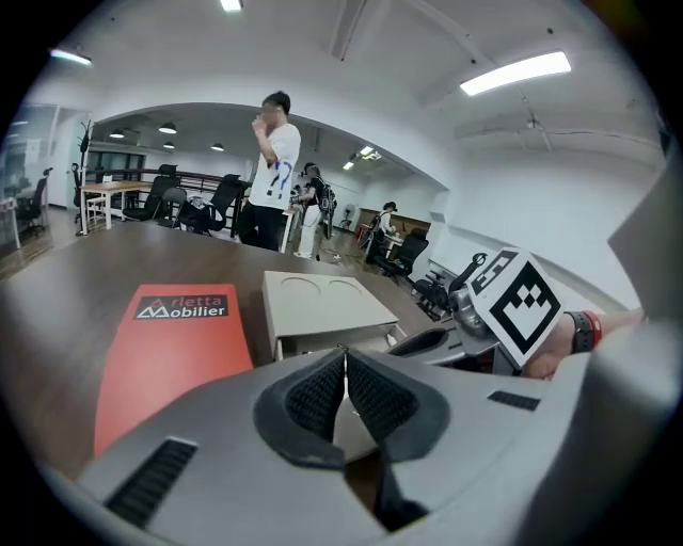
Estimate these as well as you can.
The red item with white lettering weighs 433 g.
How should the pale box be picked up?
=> Gently, keeping it level
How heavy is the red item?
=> The red item weighs 433 g.
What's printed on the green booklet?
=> It's red, and reads "Arletta Mobilier"
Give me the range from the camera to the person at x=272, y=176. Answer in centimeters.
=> 105 centimetres
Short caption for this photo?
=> Gripper over an office table
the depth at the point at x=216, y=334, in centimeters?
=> 16 centimetres
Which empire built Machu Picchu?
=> The Inca Empire
